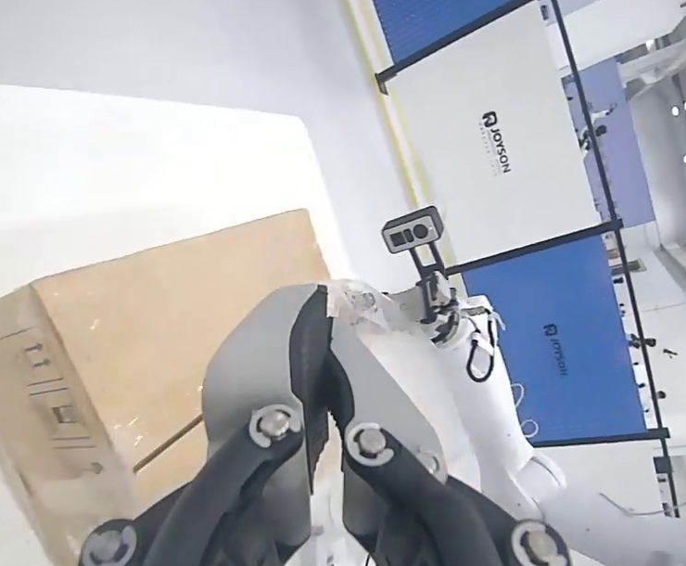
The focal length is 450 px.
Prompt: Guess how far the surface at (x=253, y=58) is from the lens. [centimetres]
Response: 195.3

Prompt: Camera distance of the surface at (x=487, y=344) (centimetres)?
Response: 54.6

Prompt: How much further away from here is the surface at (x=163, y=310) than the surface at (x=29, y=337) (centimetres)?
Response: 5.4

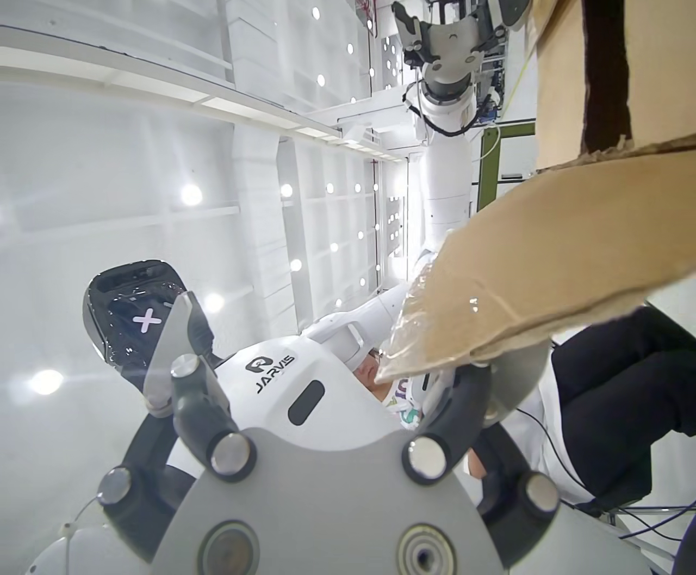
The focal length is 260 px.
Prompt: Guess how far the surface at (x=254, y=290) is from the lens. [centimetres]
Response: 497.6

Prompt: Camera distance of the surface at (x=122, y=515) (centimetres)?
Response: 5.1

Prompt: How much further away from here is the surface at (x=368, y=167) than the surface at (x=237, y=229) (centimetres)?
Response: 282.4

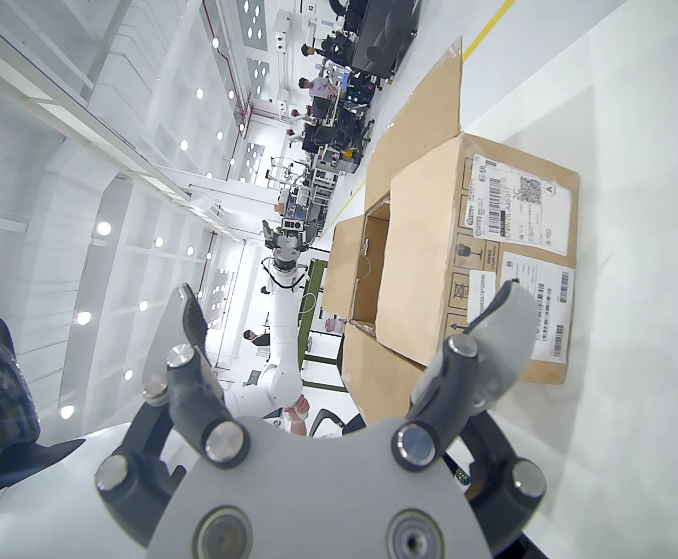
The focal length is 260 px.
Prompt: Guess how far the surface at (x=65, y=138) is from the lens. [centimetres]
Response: 346.1

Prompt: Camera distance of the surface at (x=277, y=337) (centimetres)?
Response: 71.0

